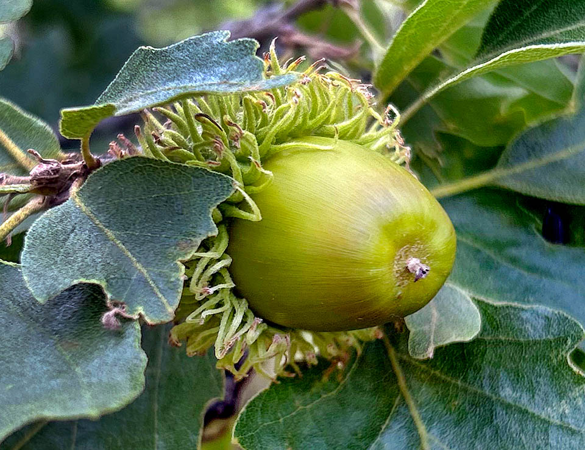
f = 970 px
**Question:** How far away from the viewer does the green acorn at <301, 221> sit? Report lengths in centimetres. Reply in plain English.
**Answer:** From the viewpoint of this photo, the green acorn at <301, 221> is 12.2 cm away.

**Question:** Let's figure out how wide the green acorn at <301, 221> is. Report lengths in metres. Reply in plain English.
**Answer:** The width across the green acorn at <301, 221> works out to 0.041 m.

